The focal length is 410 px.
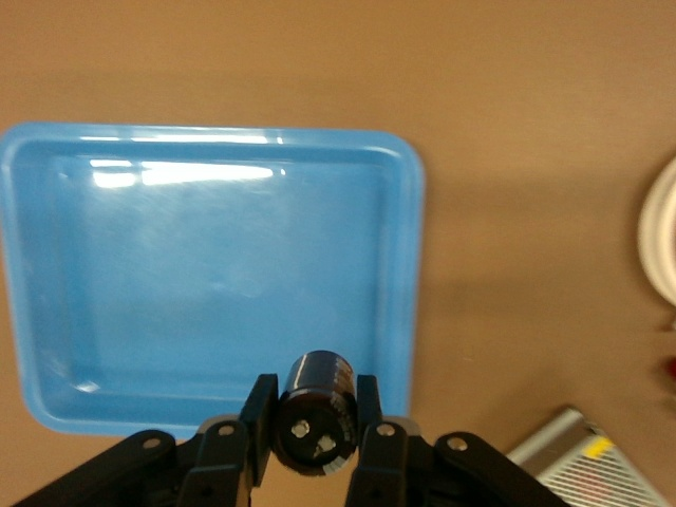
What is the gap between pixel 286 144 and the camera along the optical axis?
12.16 inches

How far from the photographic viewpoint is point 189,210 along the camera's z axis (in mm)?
347

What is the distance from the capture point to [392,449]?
0.109 m

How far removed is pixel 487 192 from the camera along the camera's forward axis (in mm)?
341

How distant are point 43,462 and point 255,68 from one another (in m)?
0.421

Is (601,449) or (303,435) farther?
(601,449)

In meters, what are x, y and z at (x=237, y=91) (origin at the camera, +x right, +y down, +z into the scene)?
(-0.084, -0.135, 0.329)

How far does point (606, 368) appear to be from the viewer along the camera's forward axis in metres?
0.369

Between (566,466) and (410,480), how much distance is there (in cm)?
31.7

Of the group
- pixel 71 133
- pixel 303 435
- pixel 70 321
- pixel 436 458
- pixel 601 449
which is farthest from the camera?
pixel 70 321

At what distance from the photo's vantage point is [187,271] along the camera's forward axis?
357mm

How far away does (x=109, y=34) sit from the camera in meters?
0.322

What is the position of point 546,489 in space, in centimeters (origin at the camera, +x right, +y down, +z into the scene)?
(4.7, 5.3, 9.3)

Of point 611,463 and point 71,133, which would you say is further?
point 611,463

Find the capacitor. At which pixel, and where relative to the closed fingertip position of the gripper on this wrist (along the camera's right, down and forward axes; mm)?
(317,406), offset (3, -16, -36)

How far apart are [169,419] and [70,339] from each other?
11.8 cm

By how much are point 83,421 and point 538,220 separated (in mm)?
430

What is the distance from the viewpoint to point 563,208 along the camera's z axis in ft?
1.123
